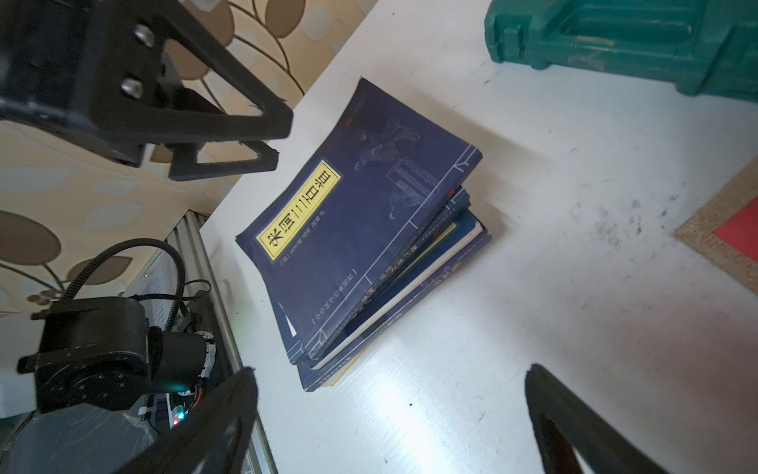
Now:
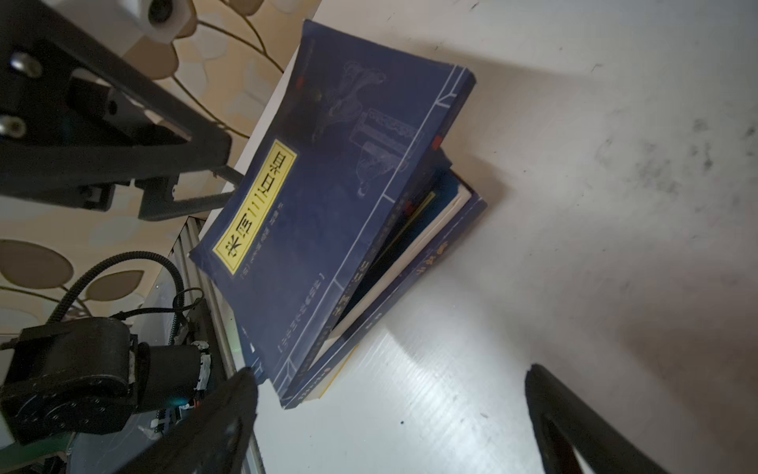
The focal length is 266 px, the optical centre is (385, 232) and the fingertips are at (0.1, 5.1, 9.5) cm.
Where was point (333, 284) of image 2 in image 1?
[363, 279]
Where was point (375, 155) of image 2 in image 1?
[405, 191]
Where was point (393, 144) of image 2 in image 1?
[420, 186]
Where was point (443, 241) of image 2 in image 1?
[458, 262]
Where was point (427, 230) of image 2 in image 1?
[447, 252]
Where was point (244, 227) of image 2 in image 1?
[287, 224]
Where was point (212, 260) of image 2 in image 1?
[254, 246]
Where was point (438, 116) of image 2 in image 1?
[454, 175]
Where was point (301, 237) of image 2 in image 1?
[339, 240]
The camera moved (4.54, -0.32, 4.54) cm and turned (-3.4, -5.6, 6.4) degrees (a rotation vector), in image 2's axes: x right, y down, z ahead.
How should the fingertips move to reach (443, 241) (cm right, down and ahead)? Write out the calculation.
In image 1: (458, 262)
Lens distortion: small
Without the rotation = (458, 262) rotated by (3.4, 5.6, -6.4) degrees = (489, 237)
Parallax in x = 489 − 443 = 46 px
Pixels from centre = 489 − 385 = 104 px
Depth = (focal length × move right − pixels from centre × move ahead) ÷ parallax = (266 × 4.54 − 104 × 4.54) ÷ 46 = (1207.64 − 472.16) ÷ 46 = 735.48 ÷ 46 = 16.0 cm
Right of the camera = (x − centre x) × depth ÷ focal length = (443 − 385) × 16.0 ÷ 266 = 3.5 cm
Down from the camera = (y − centre y) × depth ÷ focal length = (241 − 232) × 16.0 ÷ 266 = 0.5 cm
Offset = (right, down, depth) − fingertips = (3.5, 0.5, 16.0) − (0.1, 5.1, 9.5) = (3.4, -4.6, 6.5) cm
Between the fingers? no
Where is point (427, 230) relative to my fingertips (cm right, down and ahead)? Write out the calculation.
In image 1: (447, 252)
Lens distortion: small
Without the rotation = (447, 252) rotated by (3.4, 5.6, -6.4) degrees = (476, 228)
Parallax in x = 476 − 427 = 49 px
Pixels from centre = 476 − 385 = 91 px
Depth = (focal length × move right − pixels from centre × move ahead) ÷ parallax = (266 × 4.54 − 91 × 4.54) ÷ 49 = (1207.64 − 413.14) ÷ 49 = 794.5 ÷ 49 = 16.2 cm
Right of the camera = (x − centre x) × depth ÷ focal length = (427 − 385) × 16.2 ÷ 266 = 2.6 cm
Down from the camera = (y − centre y) × depth ÷ focal length = (230 − 232) × 16.2 ÷ 266 = -0.1 cm
Offset = (right, down, depth) − fingertips = (2.6, -0.1, 16.2) − (0.1, 5.1, 9.5) = (2.5, -5.2, 6.7) cm
Between the fingers? no
